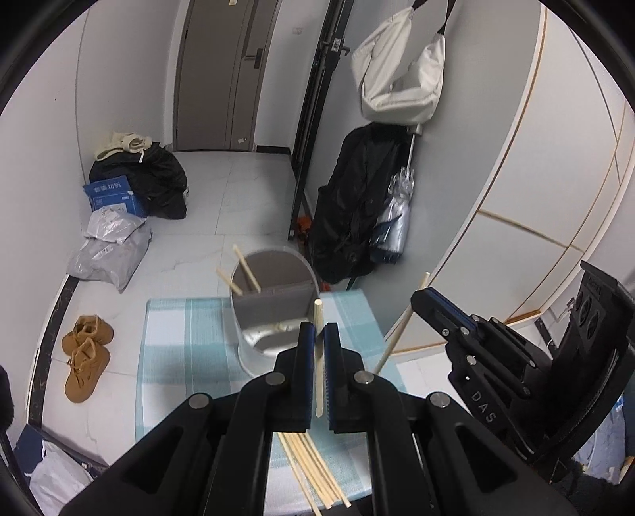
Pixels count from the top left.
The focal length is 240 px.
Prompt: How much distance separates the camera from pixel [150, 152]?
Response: 36.2 inches

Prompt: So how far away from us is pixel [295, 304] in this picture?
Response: 12.6 inches

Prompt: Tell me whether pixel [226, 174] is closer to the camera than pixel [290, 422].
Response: no

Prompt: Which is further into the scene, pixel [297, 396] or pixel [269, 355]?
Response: pixel [269, 355]

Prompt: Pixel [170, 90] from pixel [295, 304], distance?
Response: 97.4 inches

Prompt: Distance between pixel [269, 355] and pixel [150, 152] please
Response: 48.8 inches

